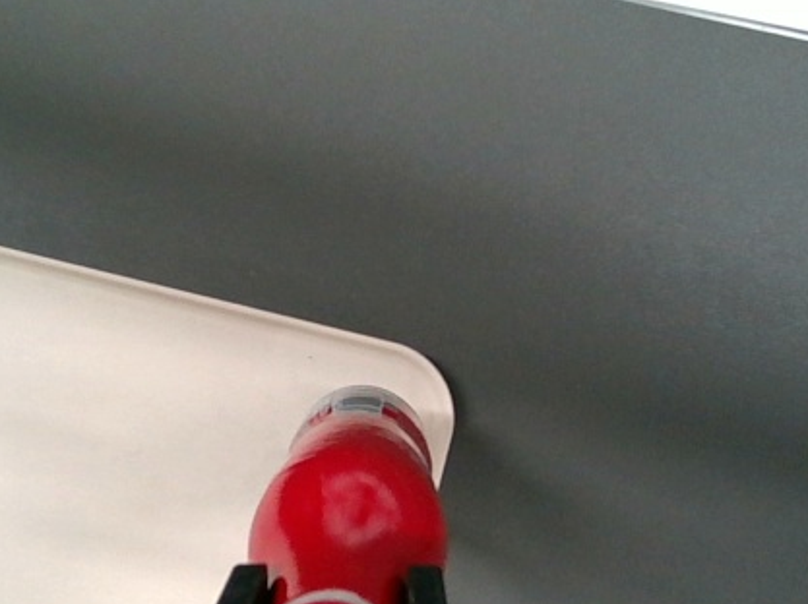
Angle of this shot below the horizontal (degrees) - 86°
